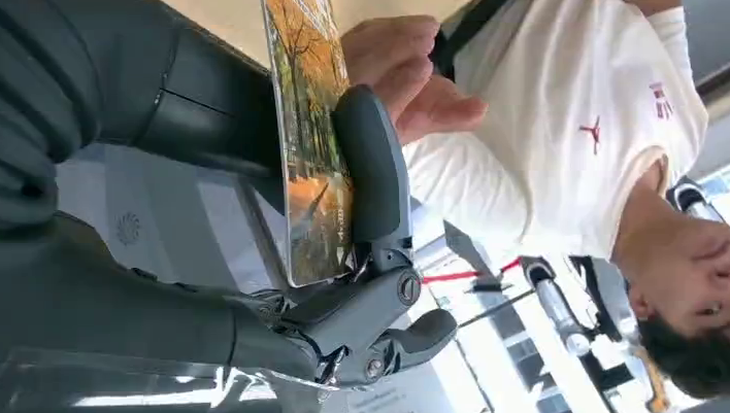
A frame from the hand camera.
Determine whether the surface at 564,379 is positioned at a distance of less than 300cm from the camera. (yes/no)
No.
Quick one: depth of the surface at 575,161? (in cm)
68.8cm.
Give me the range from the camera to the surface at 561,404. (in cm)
456.1cm.
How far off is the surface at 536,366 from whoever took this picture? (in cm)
467.8cm.
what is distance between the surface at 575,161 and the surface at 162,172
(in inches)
43.1in.
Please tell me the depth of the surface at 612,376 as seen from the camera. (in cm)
456.3cm.
